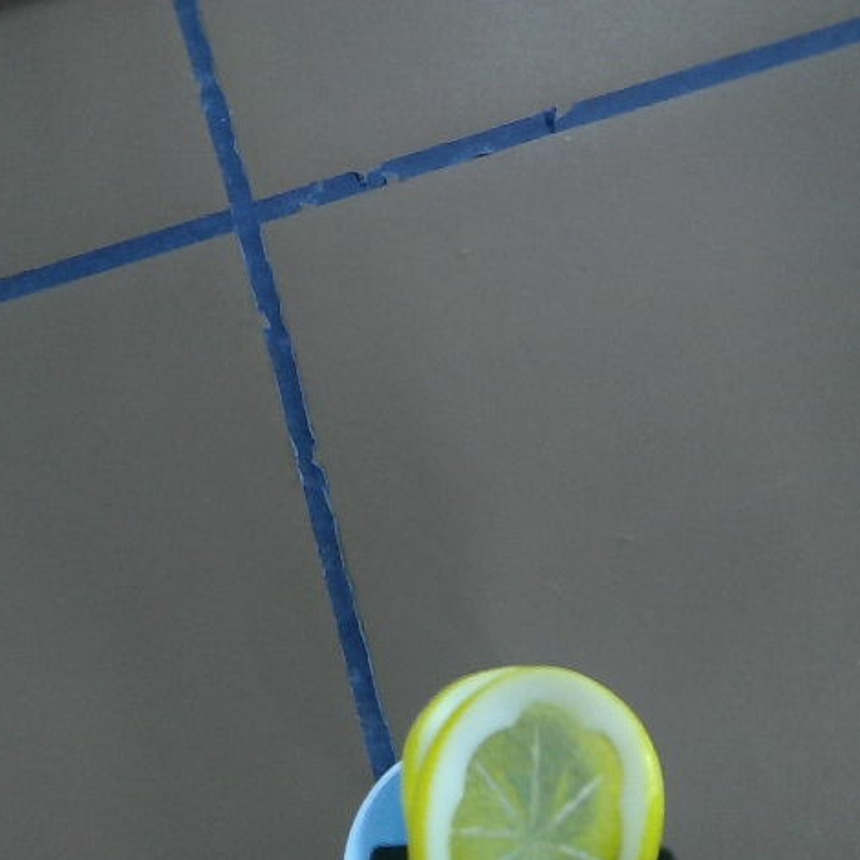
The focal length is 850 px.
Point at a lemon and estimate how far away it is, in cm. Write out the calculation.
Pixel: (531, 769)
Edges: (403, 772), (659, 772)
Size in the image = 659 - 403 = 256 px
True size ≈ 4.3 cm
Depth = focal length * true size / size in the image = 850 * 4.3 / 256 = 14.3 cm
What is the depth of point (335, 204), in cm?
33.9
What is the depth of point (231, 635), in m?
0.321
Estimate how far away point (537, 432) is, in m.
0.322
